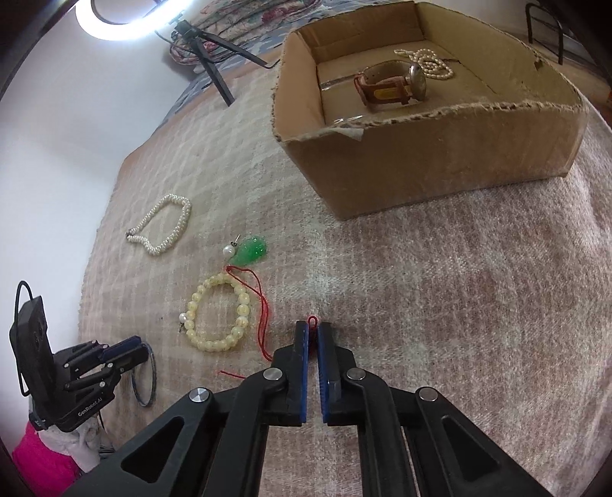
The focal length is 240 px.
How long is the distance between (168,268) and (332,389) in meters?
0.199

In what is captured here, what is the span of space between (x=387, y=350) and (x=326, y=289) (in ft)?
0.149

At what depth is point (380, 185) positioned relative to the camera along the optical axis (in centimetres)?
10.2

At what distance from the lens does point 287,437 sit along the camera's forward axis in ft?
0.346

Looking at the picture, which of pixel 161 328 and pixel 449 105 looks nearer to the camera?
pixel 449 105

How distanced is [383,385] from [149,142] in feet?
2.378

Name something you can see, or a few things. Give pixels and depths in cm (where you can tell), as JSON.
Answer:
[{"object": "pearl strand", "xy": [428, 61]}, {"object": "yellow bead bracelet", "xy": [217, 317]}, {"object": "brown-strapped watch", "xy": [394, 86], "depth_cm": 12.2}, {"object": "green pendant", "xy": [251, 250], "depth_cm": 15.7}, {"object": "open cardboard box", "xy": [420, 164], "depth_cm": 8.4}, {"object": "ring light", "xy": [213, 76]}]

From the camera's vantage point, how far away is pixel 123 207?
1.212 feet

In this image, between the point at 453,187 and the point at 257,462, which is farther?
the point at 453,187

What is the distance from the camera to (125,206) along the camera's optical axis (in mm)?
367

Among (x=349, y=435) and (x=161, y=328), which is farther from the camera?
(x=161, y=328)

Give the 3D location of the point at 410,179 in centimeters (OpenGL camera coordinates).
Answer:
(4.7, 4.0, -9.5)

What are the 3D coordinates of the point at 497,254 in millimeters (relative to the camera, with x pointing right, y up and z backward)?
(95, 6, -90)

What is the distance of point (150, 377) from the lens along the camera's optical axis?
173mm

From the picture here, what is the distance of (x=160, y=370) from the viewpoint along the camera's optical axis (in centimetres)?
16.7

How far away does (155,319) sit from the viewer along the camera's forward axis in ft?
0.620

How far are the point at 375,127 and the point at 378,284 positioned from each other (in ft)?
0.242

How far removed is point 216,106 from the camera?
1.055ft
